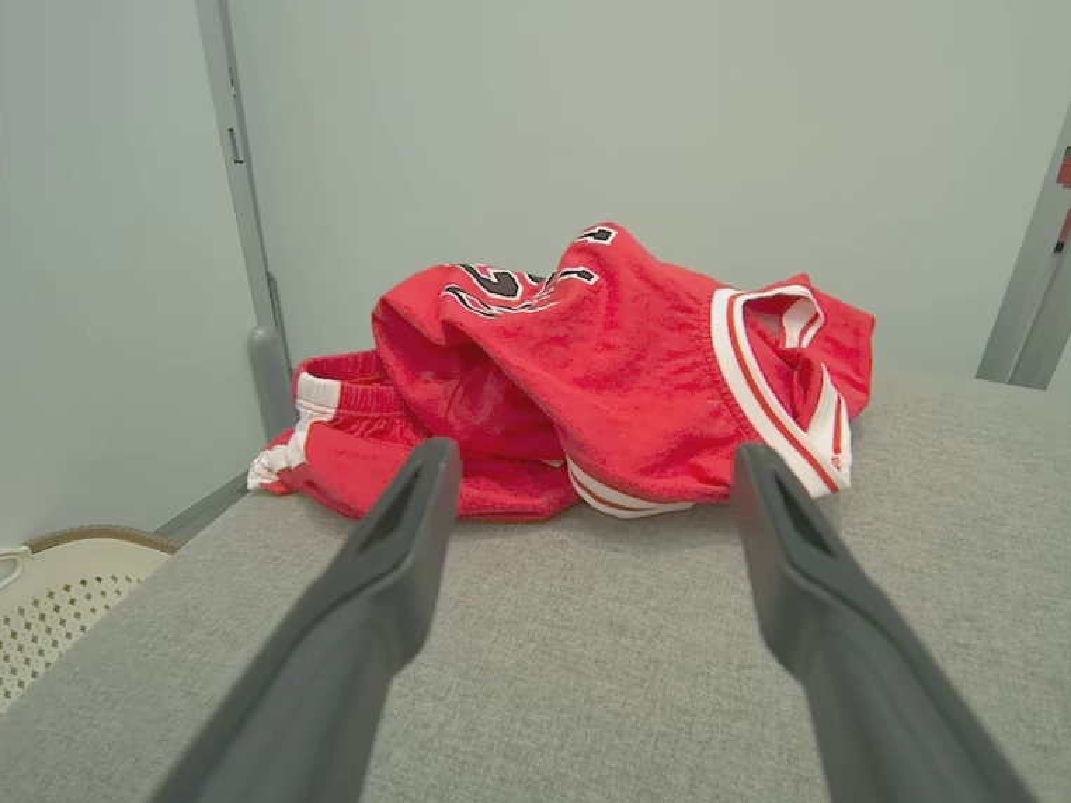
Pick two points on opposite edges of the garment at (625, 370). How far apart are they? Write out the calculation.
True size: about 26.9 cm
Opposite edges: (375, 349), (867, 392)
Size in the image = sqrt((867 - 375)^2 + (392 - 349)^2) = 494 px
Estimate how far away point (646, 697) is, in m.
0.245
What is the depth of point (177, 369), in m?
0.728
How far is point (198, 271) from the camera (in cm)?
72.4
